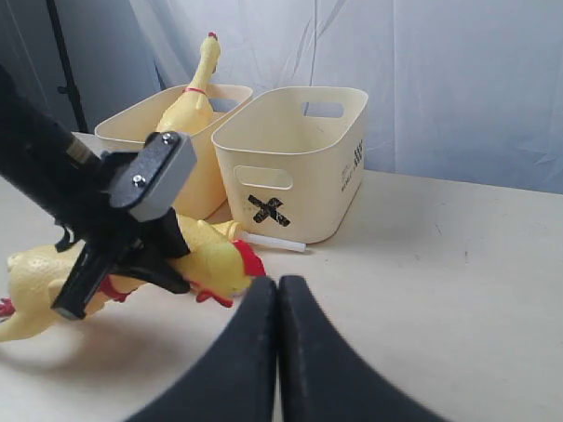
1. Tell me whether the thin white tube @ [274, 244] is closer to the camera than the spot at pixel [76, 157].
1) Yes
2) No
2) No
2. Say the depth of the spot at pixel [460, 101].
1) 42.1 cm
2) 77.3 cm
2) 77.3 cm
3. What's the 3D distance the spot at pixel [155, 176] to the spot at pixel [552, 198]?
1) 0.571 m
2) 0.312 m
1) 0.571 m
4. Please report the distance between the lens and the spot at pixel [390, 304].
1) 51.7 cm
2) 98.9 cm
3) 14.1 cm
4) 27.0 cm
1) 51.7 cm
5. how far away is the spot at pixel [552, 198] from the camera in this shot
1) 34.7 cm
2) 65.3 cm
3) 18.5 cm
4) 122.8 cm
2) 65.3 cm
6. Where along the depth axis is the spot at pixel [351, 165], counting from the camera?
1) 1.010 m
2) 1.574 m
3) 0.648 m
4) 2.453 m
3) 0.648 m
